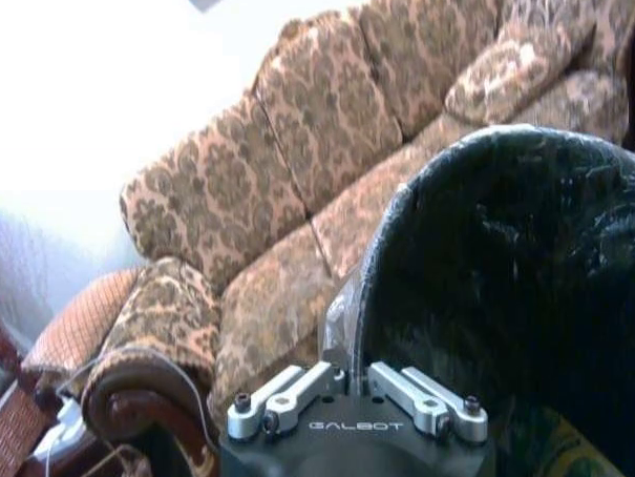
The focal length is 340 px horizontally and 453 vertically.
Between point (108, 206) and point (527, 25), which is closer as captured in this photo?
point (527, 25)

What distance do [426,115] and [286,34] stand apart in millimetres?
745

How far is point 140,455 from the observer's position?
1211mm

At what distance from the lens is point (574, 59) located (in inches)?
48.25

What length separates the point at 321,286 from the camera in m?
1.18

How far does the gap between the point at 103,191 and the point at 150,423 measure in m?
1.06

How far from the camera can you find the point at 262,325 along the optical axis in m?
1.19

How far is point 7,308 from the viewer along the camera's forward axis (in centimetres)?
182.8

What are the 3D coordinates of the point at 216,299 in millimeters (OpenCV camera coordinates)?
(-456, 208, 1556)

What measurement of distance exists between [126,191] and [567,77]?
181.8cm

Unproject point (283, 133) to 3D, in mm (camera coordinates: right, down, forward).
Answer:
(-154, -362, 1583)

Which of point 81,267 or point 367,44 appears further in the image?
point 81,267

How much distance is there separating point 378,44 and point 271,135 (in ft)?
1.92

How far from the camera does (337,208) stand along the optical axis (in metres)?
1.51

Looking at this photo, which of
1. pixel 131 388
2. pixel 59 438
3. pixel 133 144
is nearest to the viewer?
pixel 131 388

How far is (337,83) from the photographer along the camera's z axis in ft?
5.16

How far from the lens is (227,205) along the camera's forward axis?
1.58m

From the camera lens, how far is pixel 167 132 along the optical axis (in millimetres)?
1770

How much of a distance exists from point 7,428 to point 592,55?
2.35 meters

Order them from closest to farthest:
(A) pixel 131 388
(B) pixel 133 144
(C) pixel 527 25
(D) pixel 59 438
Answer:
(A) pixel 131 388, (D) pixel 59 438, (C) pixel 527 25, (B) pixel 133 144

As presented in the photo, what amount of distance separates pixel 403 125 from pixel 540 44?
22.68 inches

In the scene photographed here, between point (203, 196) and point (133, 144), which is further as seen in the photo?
point (133, 144)

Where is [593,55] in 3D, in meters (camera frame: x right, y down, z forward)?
(0.977, -0.486, 1.172)
